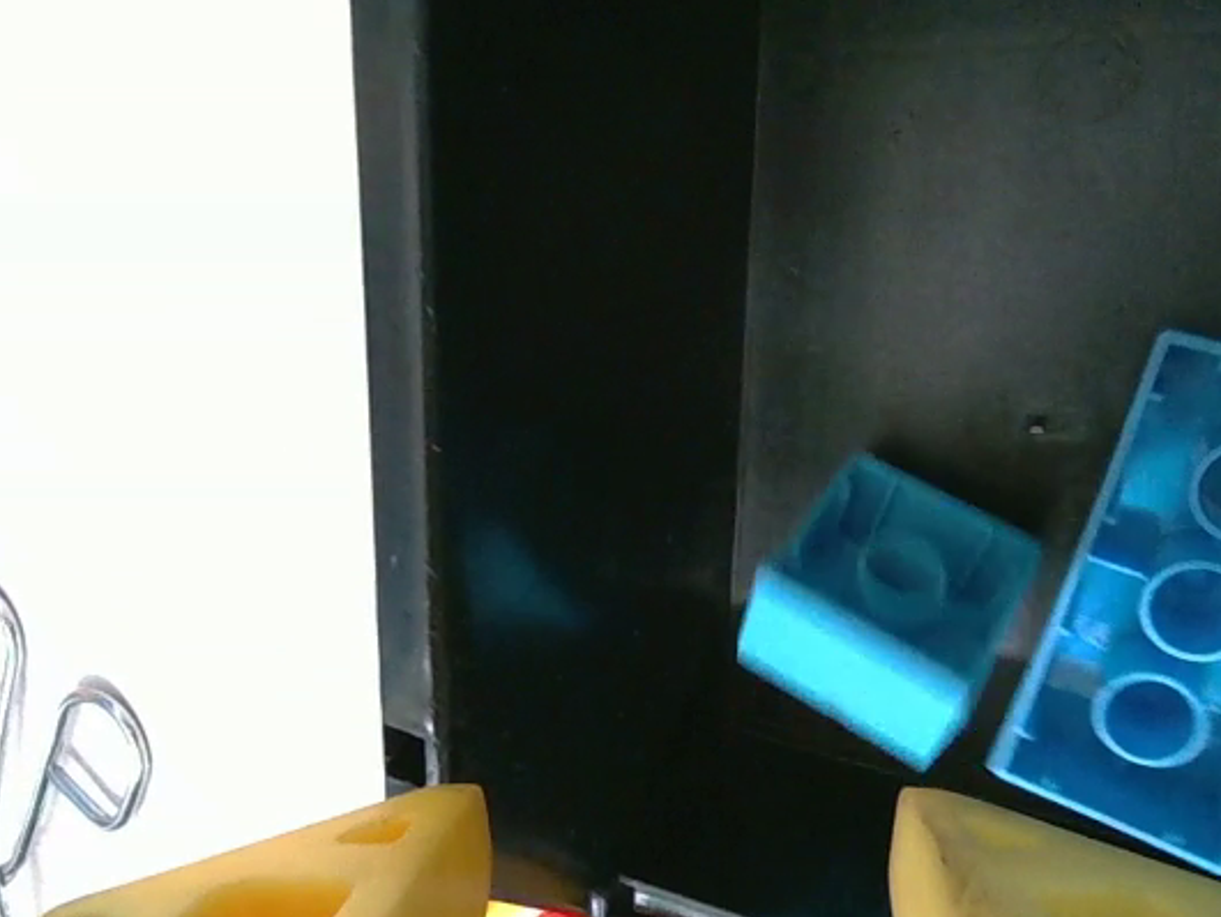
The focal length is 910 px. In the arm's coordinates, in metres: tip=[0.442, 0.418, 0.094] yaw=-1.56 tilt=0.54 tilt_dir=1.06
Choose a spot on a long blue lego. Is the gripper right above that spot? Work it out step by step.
Long blue lego: pixel (1201, 623)
Where the gripper would land: (815, 696)
Offset right in the picture ≈ 0.046 m
Offset up in the picture ≈ 0.017 m
Picture right, in the arm's axes = (cos(yaw), sin(yaw)) = (cos(-1.56), sin(-1.56)) = (0.011, -1.000)
Picture up, in the arm's axes = (-sin(yaw), cos(yaw)) = (1.000, 0.011)
Move = offset right × picture right + offset up × picture up = 0.046 × (0.011, -1.000) + 0.017 × (1.000, 0.011) = (0.018, -0.046) m
Goal = tip + move = (0.442, 0.418) + (0.018, -0.046) = (0.460, 0.372) m
Distance to move = √(0.018² + (-0.046)²) = 0.049 m
Lined up (within 0.02 m)? 0.049 ≥ 0.02, so no
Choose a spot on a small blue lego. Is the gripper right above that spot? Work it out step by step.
Small blue lego: pixel (890, 607)
Where the gripper would land: (815, 696)
Offset right in the picture ≈ 0.008 m
Offset up in the picture ≈ 0.014 m
Picture right, in the arm's axes = (cos(yaw), sin(yaw)) = (cos(-1.56), sin(-1.56)) = (0.011, -1.000)
Picture up, in the arm's axes = (-sin(yaw), cos(yaw)) = (1.000, 0.011)
Move = offset right × picture right + offset up × picture up = 0.008 × (0.011, -1.000) + 0.014 × (1.000, 0.011) = (0.014, -0.008) m
Goal = tip + move = (0.442, 0.418) + (0.014, -0.008) = (0.456, 0.410) m
Distance to move = √(0.014² + (-0.008)²) = 0.016 m
Lined up (within 0.02 m)? 0.016 < 0.02, so yes
